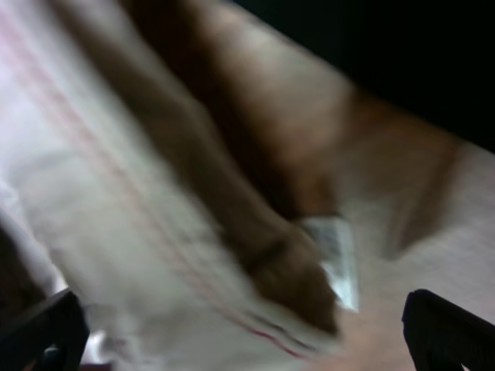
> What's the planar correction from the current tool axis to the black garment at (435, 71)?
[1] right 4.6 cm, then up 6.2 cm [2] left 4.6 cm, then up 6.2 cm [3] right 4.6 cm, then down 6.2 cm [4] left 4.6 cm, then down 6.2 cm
1
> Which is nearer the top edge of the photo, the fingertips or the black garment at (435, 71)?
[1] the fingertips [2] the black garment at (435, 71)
2
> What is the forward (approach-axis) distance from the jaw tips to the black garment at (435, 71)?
1.3 cm
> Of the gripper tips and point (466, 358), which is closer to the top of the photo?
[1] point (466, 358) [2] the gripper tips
2
